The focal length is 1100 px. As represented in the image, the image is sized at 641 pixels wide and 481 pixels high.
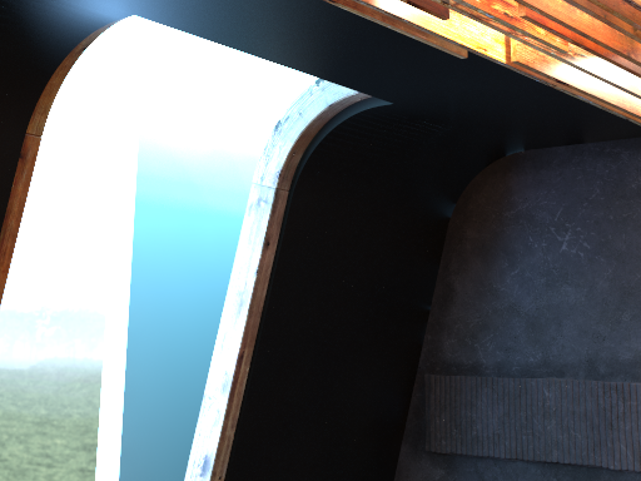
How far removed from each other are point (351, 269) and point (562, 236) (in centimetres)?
126

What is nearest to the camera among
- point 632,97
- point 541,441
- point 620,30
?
point 620,30

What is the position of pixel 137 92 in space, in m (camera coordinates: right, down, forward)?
(-1.12, -0.90, 6.64)

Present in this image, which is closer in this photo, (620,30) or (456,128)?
(620,30)

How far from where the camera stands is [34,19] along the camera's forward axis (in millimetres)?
4092

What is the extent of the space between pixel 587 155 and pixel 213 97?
93.5 inches

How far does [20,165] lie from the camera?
4.54 m

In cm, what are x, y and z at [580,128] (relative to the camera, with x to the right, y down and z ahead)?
(141, -62, 612)

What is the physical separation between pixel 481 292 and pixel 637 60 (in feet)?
9.18

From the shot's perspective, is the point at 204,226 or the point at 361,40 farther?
the point at 204,226

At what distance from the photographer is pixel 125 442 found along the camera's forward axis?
646cm

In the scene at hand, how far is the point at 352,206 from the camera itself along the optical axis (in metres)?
6.28

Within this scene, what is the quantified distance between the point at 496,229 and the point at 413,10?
3.18m

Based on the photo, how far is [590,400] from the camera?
641 centimetres

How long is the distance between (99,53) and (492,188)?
2541mm

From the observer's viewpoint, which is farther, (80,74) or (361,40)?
(80,74)

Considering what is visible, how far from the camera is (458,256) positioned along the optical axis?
7.01m

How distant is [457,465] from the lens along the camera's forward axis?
6900mm

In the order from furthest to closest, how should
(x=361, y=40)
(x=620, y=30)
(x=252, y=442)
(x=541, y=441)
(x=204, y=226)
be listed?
1. (x=204, y=226)
2. (x=541, y=441)
3. (x=252, y=442)
4. (x=361, y=40)
5. (x=620, y=30)

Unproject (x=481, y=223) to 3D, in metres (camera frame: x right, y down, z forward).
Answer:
(0.98, -0.12, 6.94)

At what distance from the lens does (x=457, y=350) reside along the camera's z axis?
6966 mm

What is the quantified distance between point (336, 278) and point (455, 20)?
249 centimetres

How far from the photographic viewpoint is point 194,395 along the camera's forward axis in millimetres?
6925
